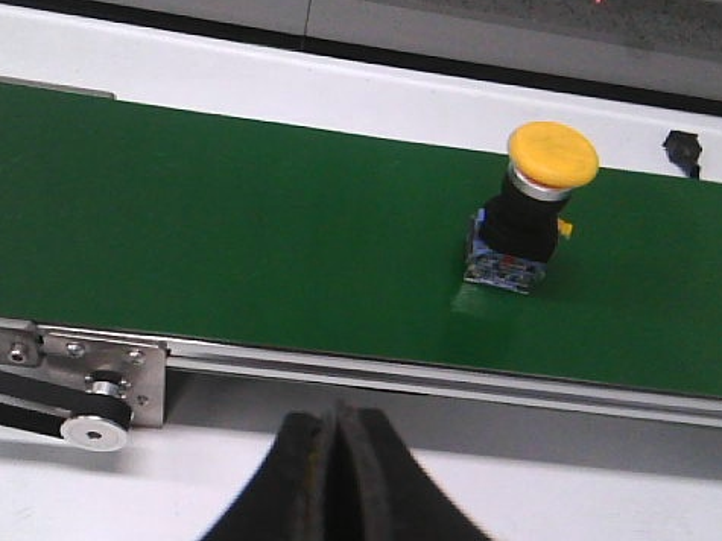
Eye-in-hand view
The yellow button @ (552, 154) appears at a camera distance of 30.2 cm.
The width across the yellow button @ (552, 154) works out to 3.5 cm.
